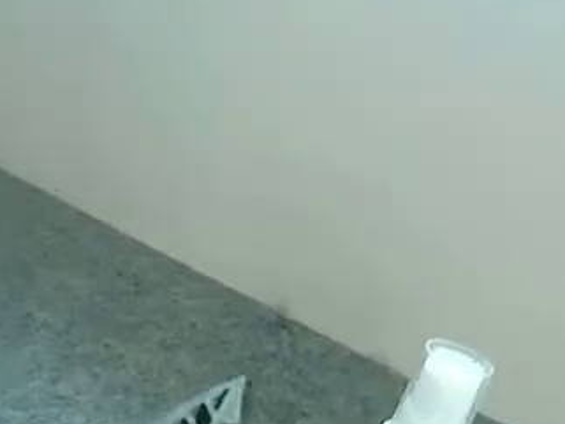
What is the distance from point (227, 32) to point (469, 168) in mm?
134

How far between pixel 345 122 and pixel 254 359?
12.4cm

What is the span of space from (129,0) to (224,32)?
5.8cm

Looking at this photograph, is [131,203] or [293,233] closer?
[293,233]

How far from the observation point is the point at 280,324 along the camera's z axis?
1.367 ft

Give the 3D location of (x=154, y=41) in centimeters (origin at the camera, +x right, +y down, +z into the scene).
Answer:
(-6.5, -8.6, 41.3)

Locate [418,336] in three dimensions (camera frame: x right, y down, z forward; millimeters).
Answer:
(68, 62, 390)

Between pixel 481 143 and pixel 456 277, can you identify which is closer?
pixel 481 143

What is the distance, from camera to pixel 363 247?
0.390m

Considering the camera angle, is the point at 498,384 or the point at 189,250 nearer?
the point at 498,384

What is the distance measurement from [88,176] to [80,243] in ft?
0.144

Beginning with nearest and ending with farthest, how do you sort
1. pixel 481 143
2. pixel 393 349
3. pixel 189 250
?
pixel 481 143
pixel 393 349
pixel 189 250

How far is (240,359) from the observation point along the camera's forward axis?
1.269 feet

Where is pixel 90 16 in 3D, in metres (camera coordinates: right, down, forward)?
(-0.100, -0.102, 0.429)

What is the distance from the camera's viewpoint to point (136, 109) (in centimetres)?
43.4

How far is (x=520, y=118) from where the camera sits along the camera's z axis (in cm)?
32.8

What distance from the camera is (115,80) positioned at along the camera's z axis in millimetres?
435

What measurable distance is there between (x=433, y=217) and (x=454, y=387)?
0.640ft

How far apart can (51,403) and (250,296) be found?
12.7 cm

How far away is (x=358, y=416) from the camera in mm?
368

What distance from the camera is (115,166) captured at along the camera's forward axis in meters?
0.456

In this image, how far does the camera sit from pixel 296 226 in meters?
0.406

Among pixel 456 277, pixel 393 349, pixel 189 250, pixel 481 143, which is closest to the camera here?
pixel 481 143
